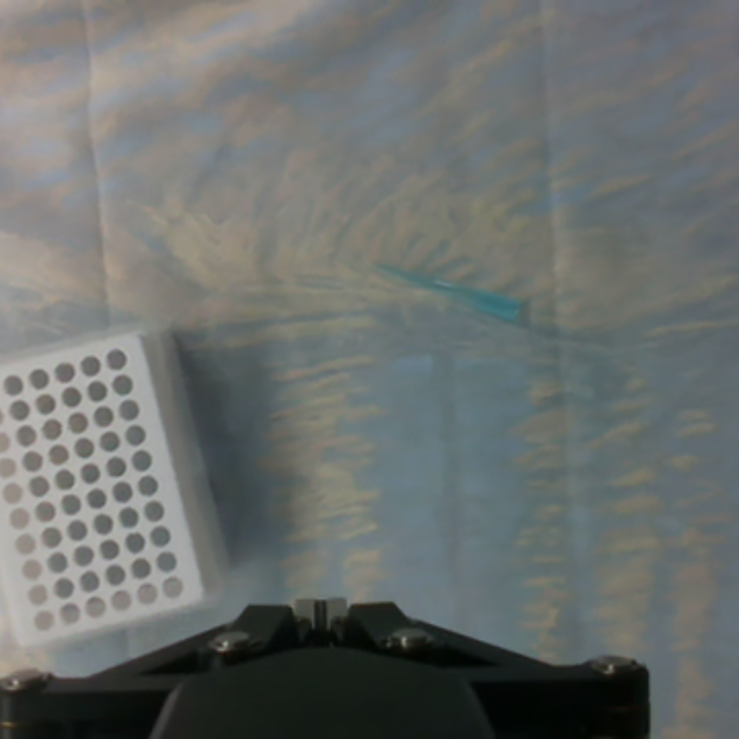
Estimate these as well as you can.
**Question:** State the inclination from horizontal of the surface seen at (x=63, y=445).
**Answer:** 1 degree.

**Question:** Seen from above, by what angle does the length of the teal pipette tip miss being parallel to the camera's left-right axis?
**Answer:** 21 degrees.

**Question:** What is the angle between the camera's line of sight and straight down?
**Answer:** 3 degrees.

